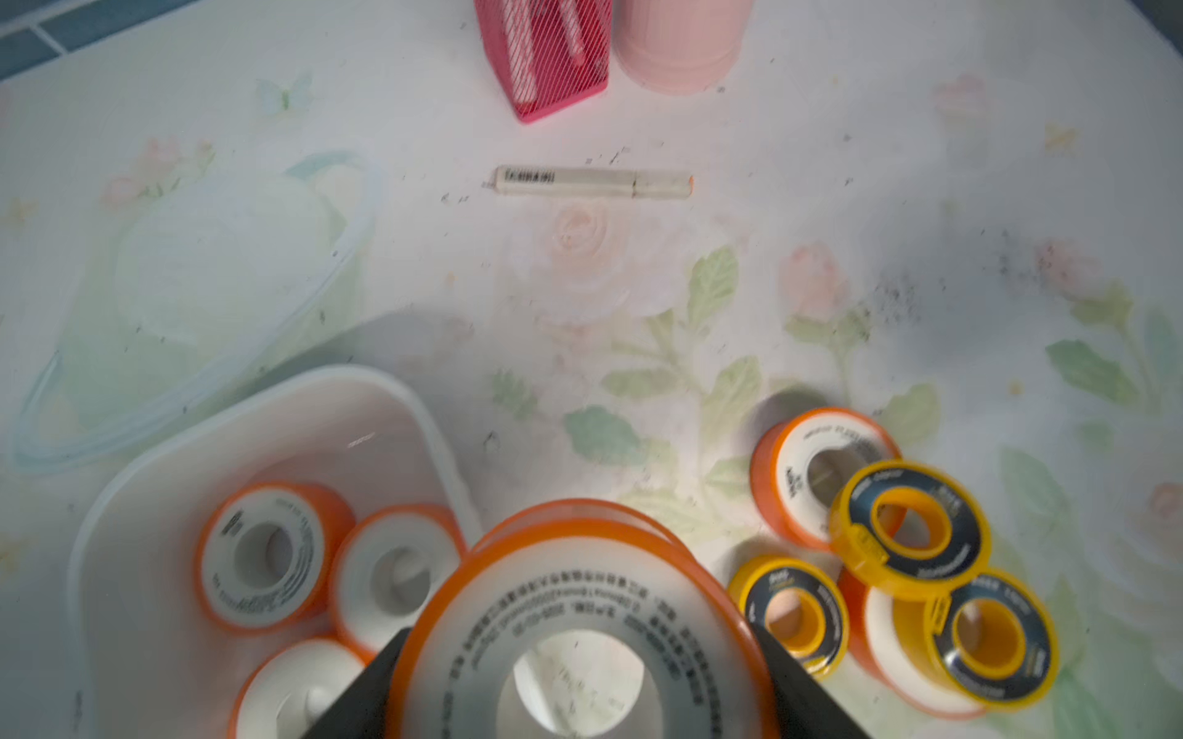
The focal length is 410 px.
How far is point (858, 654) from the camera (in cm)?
20.7
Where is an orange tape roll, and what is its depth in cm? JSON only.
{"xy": [268, 542], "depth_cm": 22.4}
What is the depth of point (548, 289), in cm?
26.3
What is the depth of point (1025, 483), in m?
0.233
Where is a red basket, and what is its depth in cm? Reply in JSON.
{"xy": [544, 37], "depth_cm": 24.8}
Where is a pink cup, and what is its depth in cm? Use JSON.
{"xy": [679, 39], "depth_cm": 25.5}
